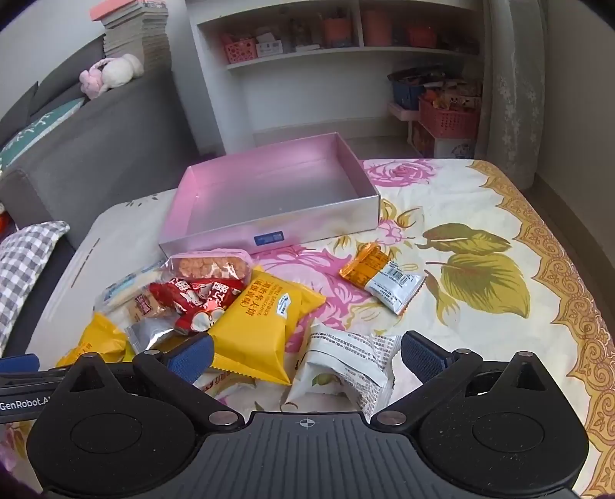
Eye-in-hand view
(1) How far off is the point at <93, 210> from whoever took this picture?
[A] 17.4 centimetres
[B] 30.6 centimetres
[C] 53.8 centimetres
[D] 94.6 centimetres
Solution: C
(2) Depth-wise, how much farther is the point at <296, 131> than the point at <169, 144>?
[A] 30.1 centimetres
[B] 14.6 centimetres
Solution: A
(3) Estimate the camera's range to the point at <318, 220>.
[A] 30.1 centimetres
[B] 121.2 centimetres
[C] 60.4 centimetres
Solution: A
